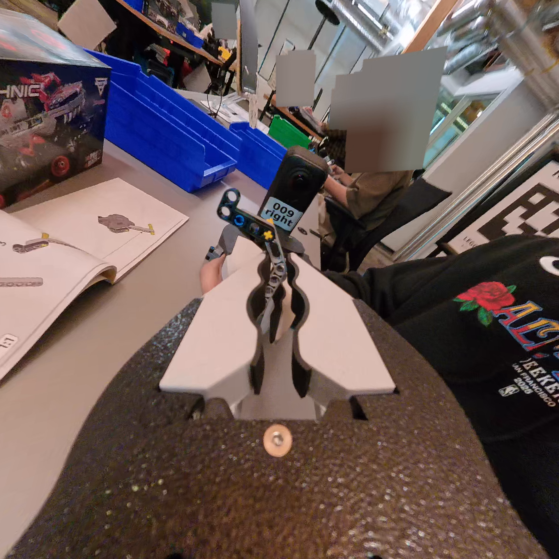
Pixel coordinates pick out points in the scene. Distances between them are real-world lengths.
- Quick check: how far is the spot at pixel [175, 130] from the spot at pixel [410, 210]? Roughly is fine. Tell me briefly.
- It comes to 43 inches.
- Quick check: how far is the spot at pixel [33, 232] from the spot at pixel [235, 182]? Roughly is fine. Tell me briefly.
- It comes to 20 inches.
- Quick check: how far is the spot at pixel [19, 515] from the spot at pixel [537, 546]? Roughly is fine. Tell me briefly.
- It comes to 9 inches.
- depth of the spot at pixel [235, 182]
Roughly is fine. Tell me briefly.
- Close to 26 inches.
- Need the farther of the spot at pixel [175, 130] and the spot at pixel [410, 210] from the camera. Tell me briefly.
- The more distant is the spot at pixel [410, 210].
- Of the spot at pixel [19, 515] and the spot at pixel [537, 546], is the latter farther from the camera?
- No
